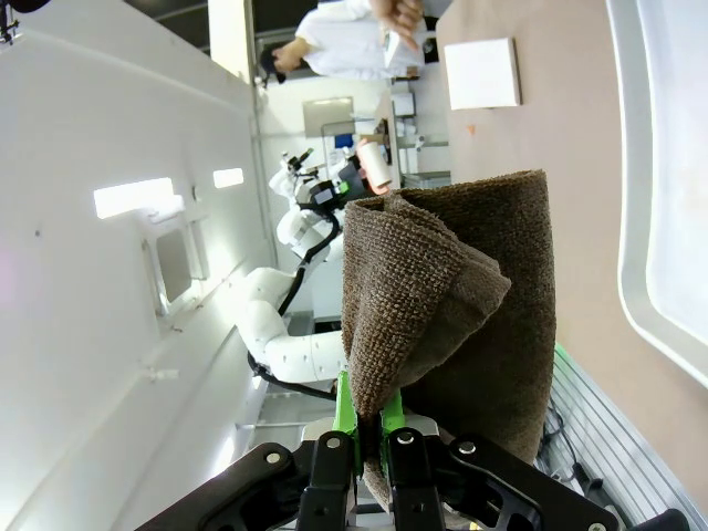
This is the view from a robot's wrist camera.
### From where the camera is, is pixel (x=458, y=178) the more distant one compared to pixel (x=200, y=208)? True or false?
False

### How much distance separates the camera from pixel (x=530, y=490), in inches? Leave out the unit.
3.2

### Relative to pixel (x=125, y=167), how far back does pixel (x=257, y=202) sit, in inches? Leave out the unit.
120.9

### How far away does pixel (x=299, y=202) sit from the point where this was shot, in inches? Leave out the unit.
45.3

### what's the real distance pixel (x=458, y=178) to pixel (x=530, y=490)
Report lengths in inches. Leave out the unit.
37.2

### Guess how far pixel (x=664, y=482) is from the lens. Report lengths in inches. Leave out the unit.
15.4

